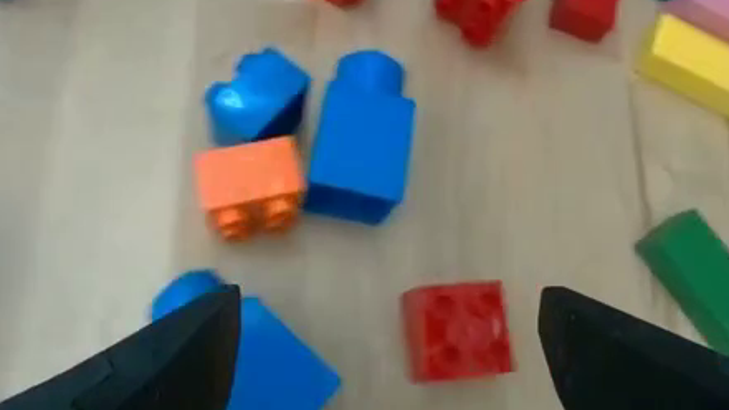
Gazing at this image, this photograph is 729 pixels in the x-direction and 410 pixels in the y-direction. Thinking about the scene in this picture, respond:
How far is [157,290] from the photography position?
18.2 centimetres

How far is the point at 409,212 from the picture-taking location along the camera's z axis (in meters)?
0.208

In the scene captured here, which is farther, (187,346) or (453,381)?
(453,381)

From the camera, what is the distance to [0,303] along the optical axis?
171mm

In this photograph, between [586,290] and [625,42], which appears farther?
[625,42]

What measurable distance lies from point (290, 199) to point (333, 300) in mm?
43

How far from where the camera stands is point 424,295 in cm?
17.8

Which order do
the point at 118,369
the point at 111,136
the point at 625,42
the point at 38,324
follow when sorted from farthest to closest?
the point at 625,42 > the point at 111,136 > the point at 38,324 > the point at 118,369

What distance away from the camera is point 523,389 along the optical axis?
0.641ft

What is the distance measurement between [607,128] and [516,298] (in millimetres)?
89

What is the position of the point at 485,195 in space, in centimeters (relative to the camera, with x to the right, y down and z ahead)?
(4.8, -0.3, 21.6)

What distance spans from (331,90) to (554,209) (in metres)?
0.104

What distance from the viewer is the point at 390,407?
185 millimetres

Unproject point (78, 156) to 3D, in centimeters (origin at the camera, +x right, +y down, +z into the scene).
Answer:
(-10.4, -1.8, 19.0)

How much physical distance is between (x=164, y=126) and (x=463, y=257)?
12.4 centimetres

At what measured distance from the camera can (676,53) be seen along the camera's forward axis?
0.237 meters

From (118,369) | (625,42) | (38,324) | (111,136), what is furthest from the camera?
(625,42)

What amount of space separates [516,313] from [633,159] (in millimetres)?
89

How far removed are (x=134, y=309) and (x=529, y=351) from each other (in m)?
0.143

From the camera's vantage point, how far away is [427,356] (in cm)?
17.4

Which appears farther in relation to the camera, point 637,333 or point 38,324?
point 38,324

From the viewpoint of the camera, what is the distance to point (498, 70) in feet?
0.770

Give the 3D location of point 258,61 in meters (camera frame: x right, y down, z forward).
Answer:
(-0.036, -0.048, 0.180)
